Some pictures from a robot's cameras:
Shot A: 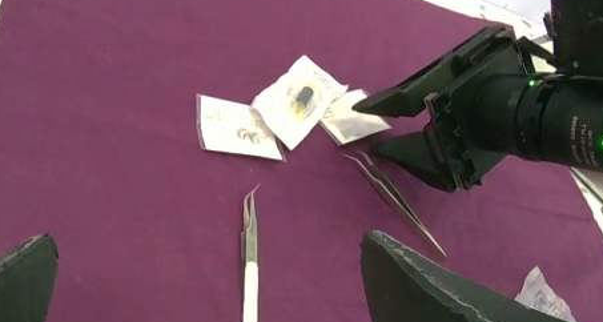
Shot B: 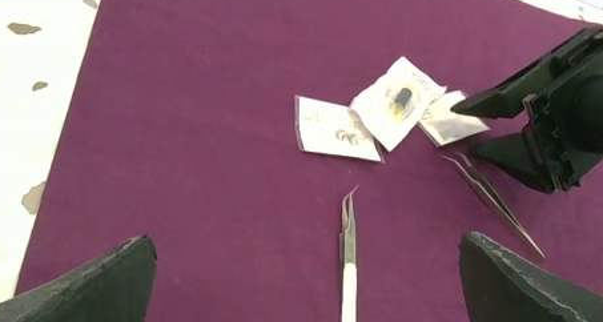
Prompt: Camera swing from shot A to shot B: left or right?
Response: left

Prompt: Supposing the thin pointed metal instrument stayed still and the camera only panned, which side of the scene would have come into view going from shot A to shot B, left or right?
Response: left

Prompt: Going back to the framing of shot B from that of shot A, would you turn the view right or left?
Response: left

